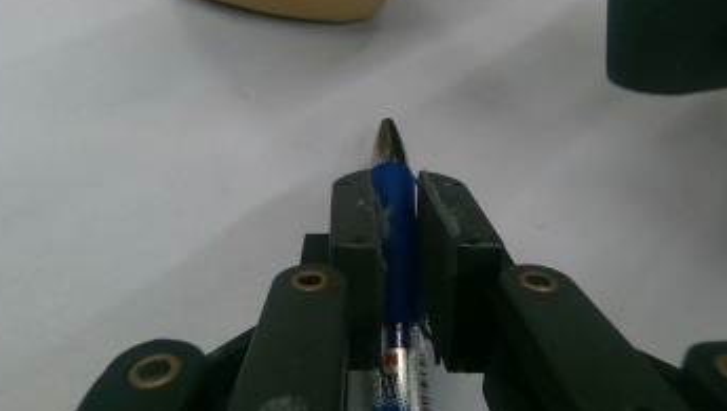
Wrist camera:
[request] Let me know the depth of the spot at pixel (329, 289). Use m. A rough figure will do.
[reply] The camera is 0.07 metres from the spot at pixel (329, 289).
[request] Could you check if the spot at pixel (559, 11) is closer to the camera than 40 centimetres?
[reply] Yes.
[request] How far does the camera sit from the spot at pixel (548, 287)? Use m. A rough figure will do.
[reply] I'd estimate 0.07 metres.
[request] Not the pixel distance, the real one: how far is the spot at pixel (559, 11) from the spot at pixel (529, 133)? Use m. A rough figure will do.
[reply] roughly 0.07 metres
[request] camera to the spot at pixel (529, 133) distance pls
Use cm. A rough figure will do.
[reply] Depth: 15 centimetres.
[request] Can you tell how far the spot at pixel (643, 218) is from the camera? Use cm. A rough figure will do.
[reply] That's 14 centimetres.
